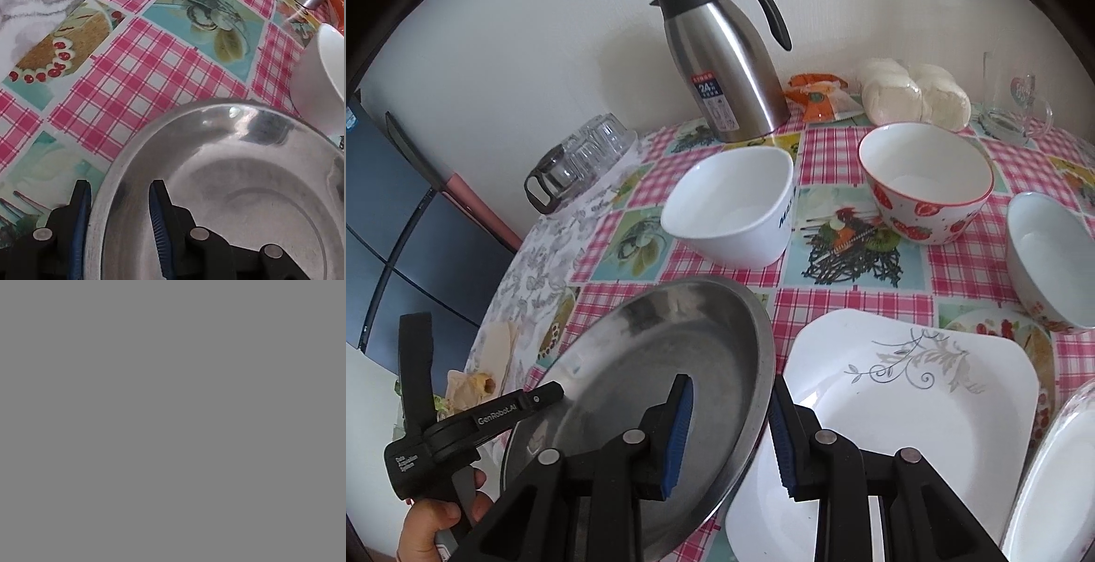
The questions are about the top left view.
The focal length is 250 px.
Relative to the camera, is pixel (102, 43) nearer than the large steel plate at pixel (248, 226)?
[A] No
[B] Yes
[A]
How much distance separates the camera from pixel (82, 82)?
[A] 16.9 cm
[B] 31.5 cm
[A]
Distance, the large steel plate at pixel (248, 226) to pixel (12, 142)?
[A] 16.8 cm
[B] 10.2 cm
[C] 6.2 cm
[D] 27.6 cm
[A]
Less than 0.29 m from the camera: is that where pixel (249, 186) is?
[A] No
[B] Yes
[B]
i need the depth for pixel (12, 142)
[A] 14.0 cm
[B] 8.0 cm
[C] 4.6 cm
[A]
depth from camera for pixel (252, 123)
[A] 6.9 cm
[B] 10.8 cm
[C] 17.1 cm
[C]
